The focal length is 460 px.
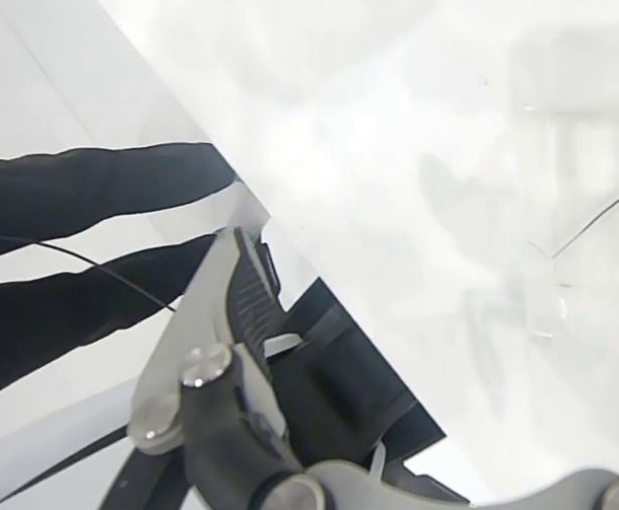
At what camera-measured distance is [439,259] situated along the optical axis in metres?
0.23

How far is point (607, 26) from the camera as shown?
143 mm

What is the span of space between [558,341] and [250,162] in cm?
20.7

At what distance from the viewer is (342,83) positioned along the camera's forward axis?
23.5cm

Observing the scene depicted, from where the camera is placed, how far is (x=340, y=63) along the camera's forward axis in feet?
0.76

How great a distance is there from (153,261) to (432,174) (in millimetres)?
953

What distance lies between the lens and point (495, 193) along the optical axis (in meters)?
0.20

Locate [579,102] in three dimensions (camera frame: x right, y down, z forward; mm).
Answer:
(110, -63, 160)

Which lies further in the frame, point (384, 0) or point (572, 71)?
point (384, 0)

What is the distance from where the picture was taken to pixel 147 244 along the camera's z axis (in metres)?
1.66

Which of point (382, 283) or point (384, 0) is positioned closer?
point (384, 0)

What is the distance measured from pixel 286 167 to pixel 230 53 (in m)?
0.07

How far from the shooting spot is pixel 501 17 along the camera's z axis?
0.17m

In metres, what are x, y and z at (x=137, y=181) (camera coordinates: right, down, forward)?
(-0.314, -0.155, 1.046)

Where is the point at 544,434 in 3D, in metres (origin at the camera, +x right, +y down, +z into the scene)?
(0.121, 0.096, 0.224)

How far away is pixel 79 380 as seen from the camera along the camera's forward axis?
6.916ft

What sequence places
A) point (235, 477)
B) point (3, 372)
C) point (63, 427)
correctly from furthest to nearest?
point (3, 372) > point (63, 427) > point (235, 477)

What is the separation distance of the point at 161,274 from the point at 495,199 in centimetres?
95.8

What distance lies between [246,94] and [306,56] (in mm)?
52

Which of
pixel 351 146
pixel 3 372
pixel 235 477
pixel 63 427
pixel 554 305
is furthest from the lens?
pixel 3 372

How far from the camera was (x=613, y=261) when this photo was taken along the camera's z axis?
172mm

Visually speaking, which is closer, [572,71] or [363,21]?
[572,71]

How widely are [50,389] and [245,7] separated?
2.26 m
